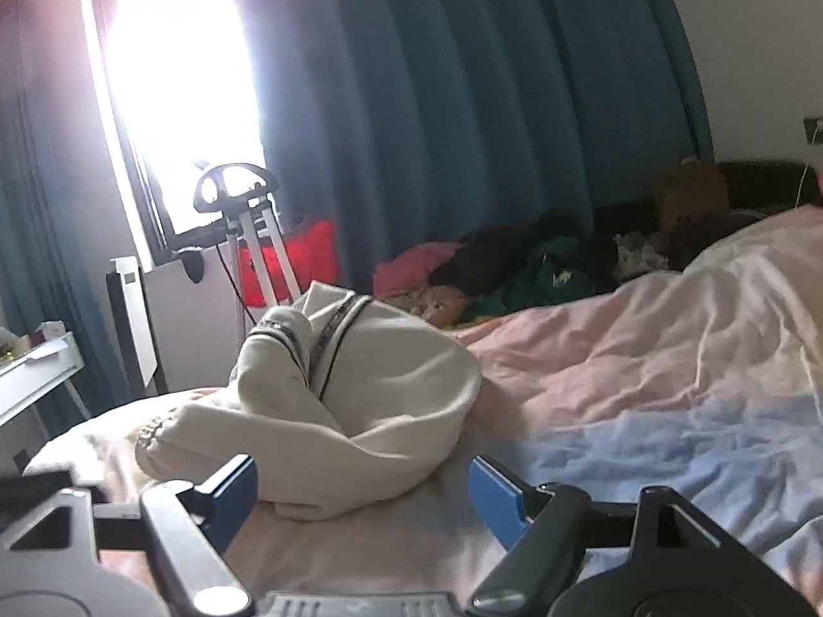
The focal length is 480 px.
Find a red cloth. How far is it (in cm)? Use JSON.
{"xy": [409, 270], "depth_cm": 149.9}
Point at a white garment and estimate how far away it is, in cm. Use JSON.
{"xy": [348, 397], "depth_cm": 51.1}
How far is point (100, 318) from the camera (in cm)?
184.3
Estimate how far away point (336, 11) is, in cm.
140.0
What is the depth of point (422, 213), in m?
1.630
